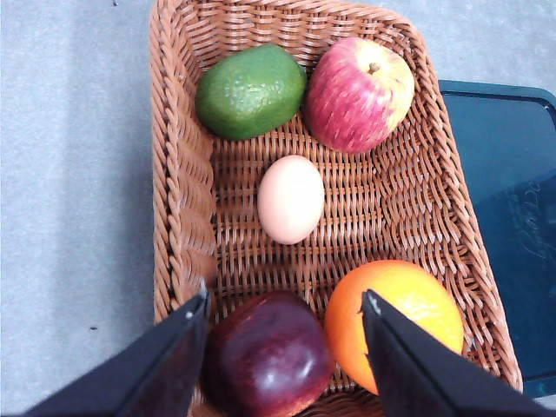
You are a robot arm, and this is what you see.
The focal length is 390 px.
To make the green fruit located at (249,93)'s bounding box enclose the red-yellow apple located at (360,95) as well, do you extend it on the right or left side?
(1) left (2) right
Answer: 2
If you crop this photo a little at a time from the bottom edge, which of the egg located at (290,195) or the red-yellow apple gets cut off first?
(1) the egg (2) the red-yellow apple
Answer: 1
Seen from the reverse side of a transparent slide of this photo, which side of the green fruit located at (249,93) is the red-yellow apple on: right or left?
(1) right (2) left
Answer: 2
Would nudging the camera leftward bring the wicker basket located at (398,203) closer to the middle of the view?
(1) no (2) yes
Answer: 1
